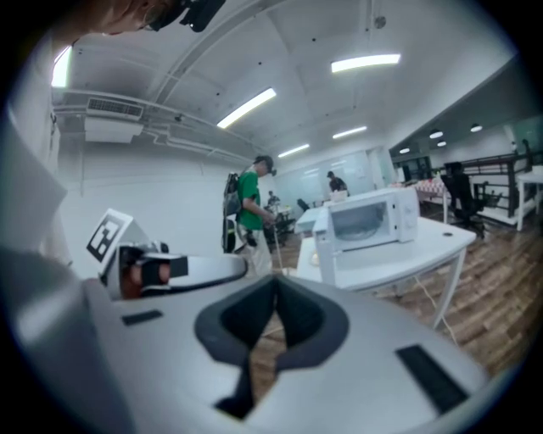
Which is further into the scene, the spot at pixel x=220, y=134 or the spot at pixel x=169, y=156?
the spot at pixel x=220, y=134

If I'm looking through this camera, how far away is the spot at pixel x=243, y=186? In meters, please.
1.27 m

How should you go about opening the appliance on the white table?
Open its door gently and steadily so that the appliance doesn't slide or tip on the table.

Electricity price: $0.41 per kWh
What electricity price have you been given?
The electricity price is $0.41 per kWh.

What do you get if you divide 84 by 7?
84 divided by 7 is 12.

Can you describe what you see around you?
I see a large indoor room with white walls, long ceiling lights and a wood-look floor. A white appliance sits on a white table to the right, and a person in a green top stands near the middle, with another person farther back. Parts of a grey gripper fill the bottom of the view.

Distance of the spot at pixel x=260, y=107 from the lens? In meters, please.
2.88 m

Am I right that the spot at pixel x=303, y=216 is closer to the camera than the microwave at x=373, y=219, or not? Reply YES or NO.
NO

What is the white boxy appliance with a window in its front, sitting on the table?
A microwave oven

